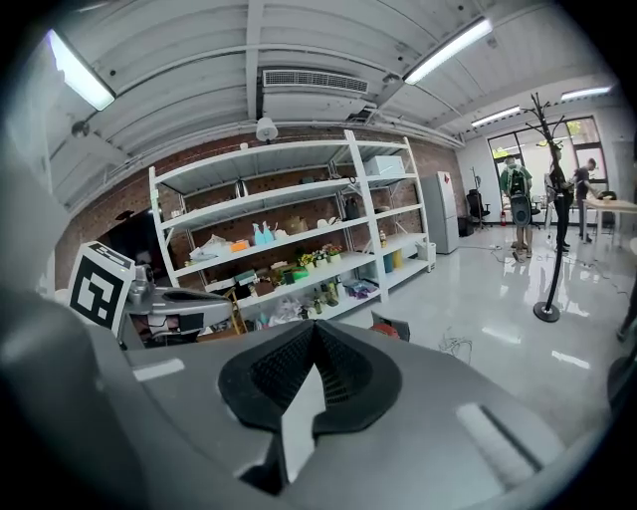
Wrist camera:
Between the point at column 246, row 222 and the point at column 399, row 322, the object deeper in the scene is the point at column 246, row 222.
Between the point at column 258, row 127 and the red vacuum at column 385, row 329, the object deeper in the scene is the point at column 258, row 127.
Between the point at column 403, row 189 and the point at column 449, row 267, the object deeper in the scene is the point at column 403, row 189.
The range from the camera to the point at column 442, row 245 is 7.5 feet.
